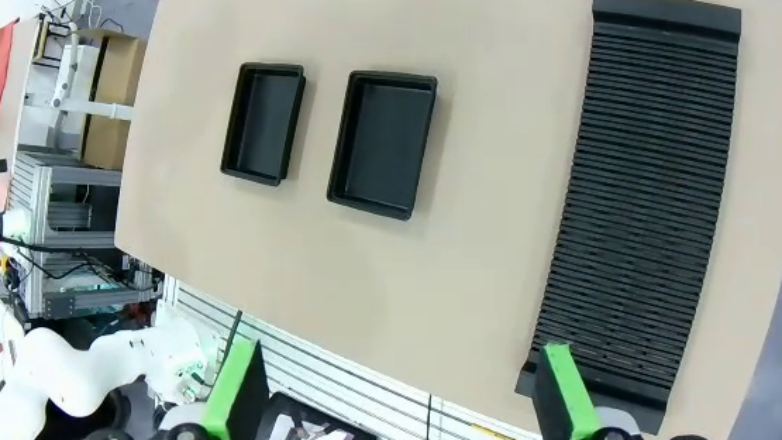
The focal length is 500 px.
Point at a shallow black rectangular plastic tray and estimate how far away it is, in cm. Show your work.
Pixel: (388, 106)
Opposite edges: (368, 210), (395, 73)
Apparent size = √((395 - 368)² + (210 - 73)²) = 140 px
Physical size ≈ 19.0 cm
Depth = focal length · physical size / apparent size = 500 · 19.0 / 140 = 67.9 cm
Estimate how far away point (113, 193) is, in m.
2.382
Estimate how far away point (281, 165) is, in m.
0.760
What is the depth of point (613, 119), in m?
0.528
